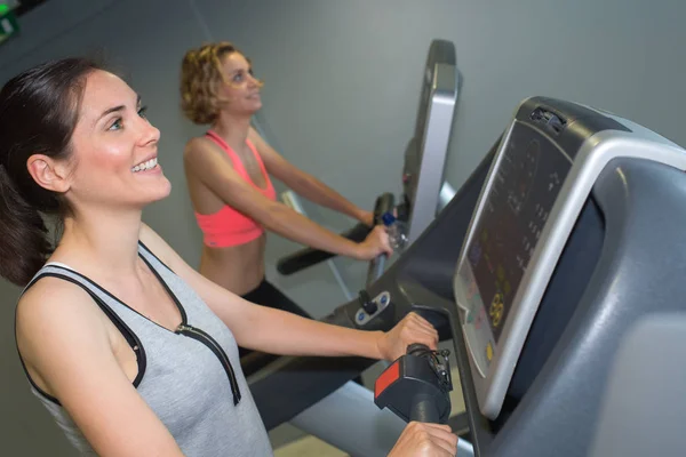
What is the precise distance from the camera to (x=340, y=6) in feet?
9.96

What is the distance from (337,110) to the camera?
3.19m

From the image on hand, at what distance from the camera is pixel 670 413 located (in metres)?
0.74

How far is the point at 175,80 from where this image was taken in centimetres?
328

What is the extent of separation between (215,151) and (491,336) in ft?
4.85

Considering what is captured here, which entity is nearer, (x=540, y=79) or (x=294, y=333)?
(x=294, y=333)

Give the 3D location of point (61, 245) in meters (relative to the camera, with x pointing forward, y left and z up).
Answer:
(1.11, 0.45, -0.03)

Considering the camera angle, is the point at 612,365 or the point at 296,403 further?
the point at 296,403

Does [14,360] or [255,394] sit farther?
[14,360]

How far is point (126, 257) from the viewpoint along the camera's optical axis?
3.74 feet

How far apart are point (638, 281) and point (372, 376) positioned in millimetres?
2736

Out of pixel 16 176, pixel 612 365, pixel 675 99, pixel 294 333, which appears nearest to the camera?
pixel 612 365

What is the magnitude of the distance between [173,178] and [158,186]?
7.91 ft

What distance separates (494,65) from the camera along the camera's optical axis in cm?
277

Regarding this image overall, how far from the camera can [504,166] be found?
1.12 metres

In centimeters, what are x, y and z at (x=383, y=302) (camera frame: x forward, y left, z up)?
(147, -9, -16)

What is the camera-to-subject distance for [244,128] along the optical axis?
2.39 metres

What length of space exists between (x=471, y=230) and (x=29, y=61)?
2626 millimetres

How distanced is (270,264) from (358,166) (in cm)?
74

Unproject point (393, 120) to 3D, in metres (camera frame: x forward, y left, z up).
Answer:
(3.11, -0.23, 0.48)

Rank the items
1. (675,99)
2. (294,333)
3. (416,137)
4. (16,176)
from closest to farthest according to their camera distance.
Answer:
1. (16,176)
2. (294,333)
3. (416,137)
4. (675,99)

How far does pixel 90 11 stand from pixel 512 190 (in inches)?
106

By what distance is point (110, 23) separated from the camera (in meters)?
3.19
